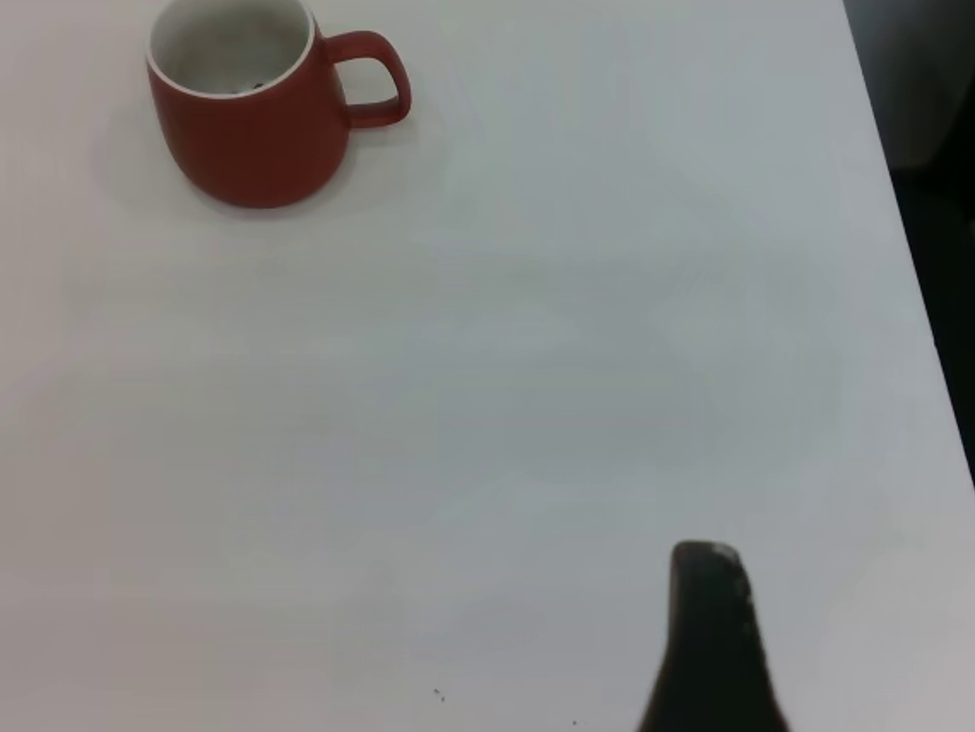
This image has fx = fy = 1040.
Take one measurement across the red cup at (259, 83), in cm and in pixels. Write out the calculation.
Actual size ≈ 10.4 cm
Endpoints: (173, 157), (320, 32)
Size in the image = sqrt((320 - 173)^2 + (157 - 32)^2) = 193 px
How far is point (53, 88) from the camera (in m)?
0.597
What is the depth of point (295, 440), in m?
0.499
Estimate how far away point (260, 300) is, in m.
0.535
